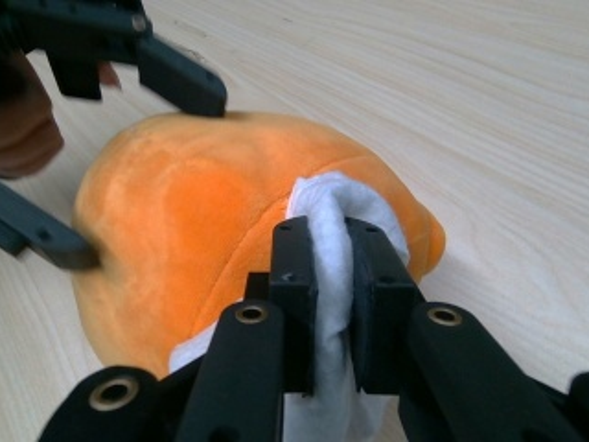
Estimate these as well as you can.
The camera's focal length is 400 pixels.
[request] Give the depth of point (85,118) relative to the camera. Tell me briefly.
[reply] I'd estimate 33.0 centimetres.
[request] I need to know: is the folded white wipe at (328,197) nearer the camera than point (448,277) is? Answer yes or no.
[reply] Yes
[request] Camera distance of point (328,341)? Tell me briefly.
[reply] Approximately 8.0 centimetres.
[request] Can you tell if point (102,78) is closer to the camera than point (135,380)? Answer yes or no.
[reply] No
